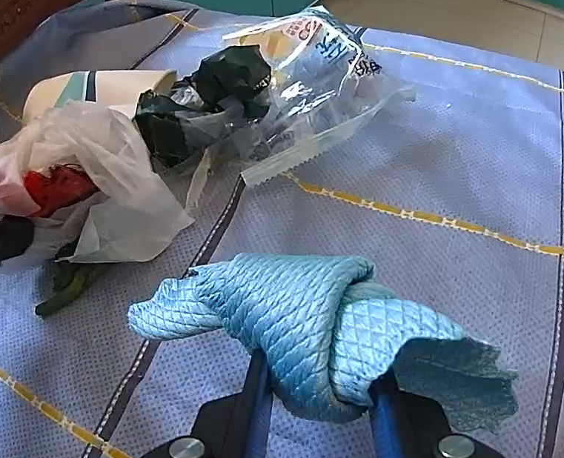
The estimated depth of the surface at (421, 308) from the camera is 10.0 cm.
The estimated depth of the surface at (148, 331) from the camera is 14.7 cm.
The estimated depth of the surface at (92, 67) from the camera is 34.6 cm.
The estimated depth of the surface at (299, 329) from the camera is 10.6 cm.
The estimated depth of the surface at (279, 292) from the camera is 11.5 cm.
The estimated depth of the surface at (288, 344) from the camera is 10.6 cm.
